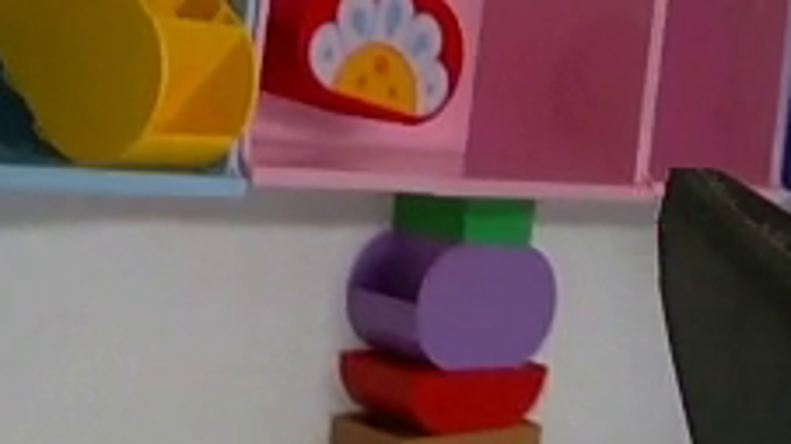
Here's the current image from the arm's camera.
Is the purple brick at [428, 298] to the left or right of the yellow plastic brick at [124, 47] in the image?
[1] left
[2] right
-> 2
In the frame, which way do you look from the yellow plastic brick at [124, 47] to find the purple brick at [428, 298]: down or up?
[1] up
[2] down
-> 2
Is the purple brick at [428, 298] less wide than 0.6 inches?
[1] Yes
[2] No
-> 2
